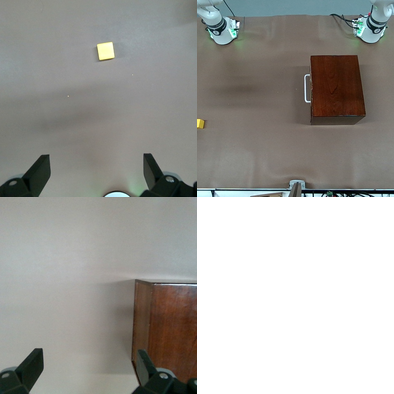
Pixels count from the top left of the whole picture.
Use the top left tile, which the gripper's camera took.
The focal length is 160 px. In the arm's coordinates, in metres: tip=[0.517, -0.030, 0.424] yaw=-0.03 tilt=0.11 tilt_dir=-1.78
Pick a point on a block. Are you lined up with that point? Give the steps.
Block: pixel (105, 51)
Spot straight below the gripper: (105, 90)
Offset right in the image ≈ 0.003 m
Offset up in the image ≈ 0.131 m
Image right, in the arm's axes = (cos(yaw), sin(yaw)) = (cos(-0.03), sin(-0.03)) = (1.000, -0.030)
Image up, in the arm's axes = (-sin(yaw), cos(yaw)) = (0.030, 1.000)
Move = offset right × image right + offset up × image up = 0.003 × (1.000, -0.030) + 0.131 × (0.030, 1.000) = (0.007, 0.131) m
Target = tip + move = (0.517, -0.030) + (0.007, 0.131) = (0.524, 0.101) m
Length of the move = √(0.007² + 0.131²) = 0.131 m
Lined up (within 0.02 m)? 0.131 ≥ 0.02, so no
